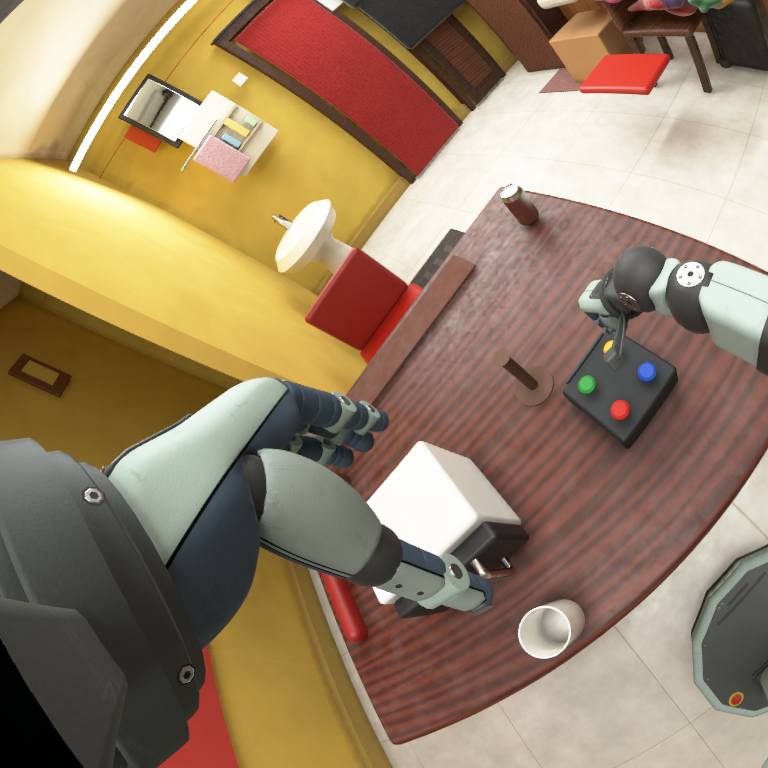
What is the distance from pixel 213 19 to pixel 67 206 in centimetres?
229.8

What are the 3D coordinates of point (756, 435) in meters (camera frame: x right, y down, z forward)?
(0.594, 0.082, 0.351)

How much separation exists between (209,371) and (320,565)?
12.871 feet

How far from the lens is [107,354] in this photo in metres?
2.677

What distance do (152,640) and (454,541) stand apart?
56.2 cm

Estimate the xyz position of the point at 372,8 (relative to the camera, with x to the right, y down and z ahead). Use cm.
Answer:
(-10.0, -327.0, 191.8)

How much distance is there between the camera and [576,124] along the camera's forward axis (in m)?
1.848

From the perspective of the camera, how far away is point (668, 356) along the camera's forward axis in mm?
515

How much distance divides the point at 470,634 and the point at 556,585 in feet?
0.691

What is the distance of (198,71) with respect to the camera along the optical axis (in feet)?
6.434

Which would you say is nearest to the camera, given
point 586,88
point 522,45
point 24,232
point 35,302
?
point 24,232

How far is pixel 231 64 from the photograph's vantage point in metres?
2.042

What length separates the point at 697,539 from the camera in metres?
0.379

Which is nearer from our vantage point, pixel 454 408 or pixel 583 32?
pixel 454 408

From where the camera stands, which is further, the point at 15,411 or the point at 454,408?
the point at 15,411

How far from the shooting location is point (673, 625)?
746 mm

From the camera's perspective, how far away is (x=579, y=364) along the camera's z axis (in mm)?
593

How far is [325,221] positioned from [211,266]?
75.6 centimetres

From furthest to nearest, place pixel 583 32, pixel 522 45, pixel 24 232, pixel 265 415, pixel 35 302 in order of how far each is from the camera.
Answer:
1. pixel 35 302
2. pixel 522 45
3. pixel 583 32
4. pixel 24 232
5. pixel 265 415

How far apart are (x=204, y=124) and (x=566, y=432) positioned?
124.56 inches

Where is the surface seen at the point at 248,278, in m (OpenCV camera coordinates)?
(-0.932, -0.726, 2.293)

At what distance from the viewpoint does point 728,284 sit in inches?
7.39

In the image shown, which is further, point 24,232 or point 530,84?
point 530,84
